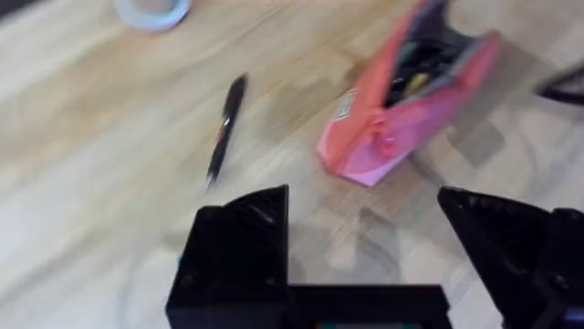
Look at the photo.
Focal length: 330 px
1. Not the pixel distance, the real one: how far is point [303, 38] from point [370, 216]? Measure in millimeters.
233 mm
2. More than 200 mm between the camera and point [303, 38]? Write 1 for yes and 0 for no.
1
3. Looking at this photo, what's the depth of point [36, 174]? Measure in millimeters.
334 mm
4. Is point [50, 254] at less than 200 mm from the camera? Write 1 for yes and 0 for no.
0
5. How much distance separates the camera from point [84, 92]? Measure in millimeters.
366 mm
6. the depth at point [135, 47]? Measure in millimeters.
390 mm
